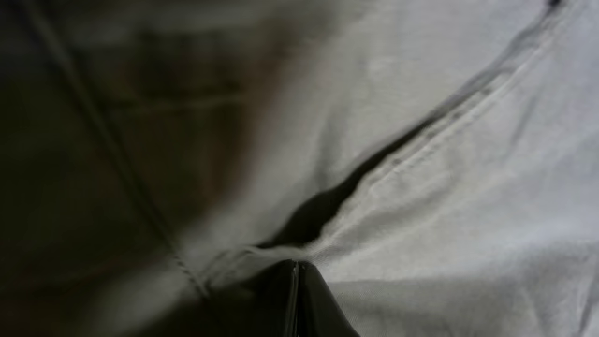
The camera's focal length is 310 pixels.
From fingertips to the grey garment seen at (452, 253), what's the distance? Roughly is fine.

8 centimetres

